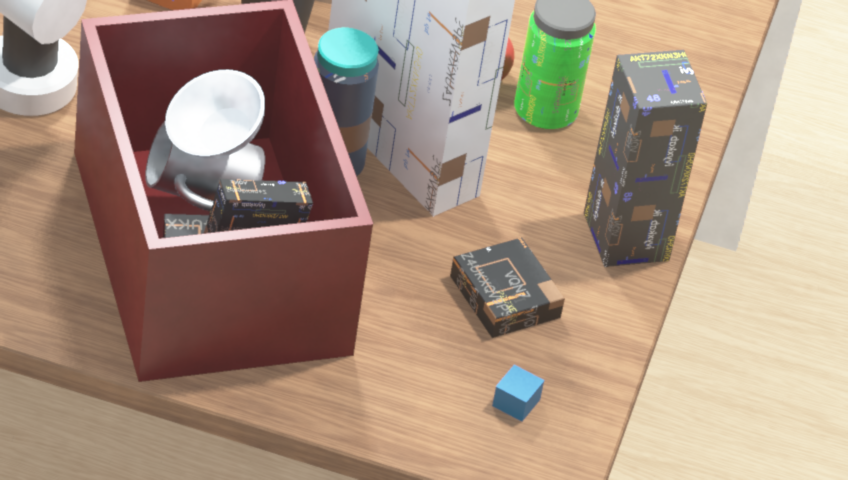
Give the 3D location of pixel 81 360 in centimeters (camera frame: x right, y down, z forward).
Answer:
(-30.8, 10.8, 292.0)

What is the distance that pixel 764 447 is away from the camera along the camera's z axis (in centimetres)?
380.1

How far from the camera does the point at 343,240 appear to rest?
284.8 centimetres

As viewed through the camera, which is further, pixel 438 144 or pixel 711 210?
pixel 711 210

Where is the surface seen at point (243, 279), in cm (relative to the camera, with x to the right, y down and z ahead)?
(-15.8, 3.5, 284.9)

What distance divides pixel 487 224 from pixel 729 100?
0.323 metres

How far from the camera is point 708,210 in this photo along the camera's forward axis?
399.6cm

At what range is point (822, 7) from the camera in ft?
14.375

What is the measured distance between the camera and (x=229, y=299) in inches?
112.72

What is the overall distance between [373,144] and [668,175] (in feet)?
1.014

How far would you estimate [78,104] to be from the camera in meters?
3.054

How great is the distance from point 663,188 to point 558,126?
211 millimetres

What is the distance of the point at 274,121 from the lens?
311.9cm

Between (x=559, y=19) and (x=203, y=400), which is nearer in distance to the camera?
(x=203, y=400)

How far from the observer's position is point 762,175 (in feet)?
13.556

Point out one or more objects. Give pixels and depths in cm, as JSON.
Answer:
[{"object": "box", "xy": [507, 287], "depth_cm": 300.8}]

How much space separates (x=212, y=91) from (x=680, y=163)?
1.433ft
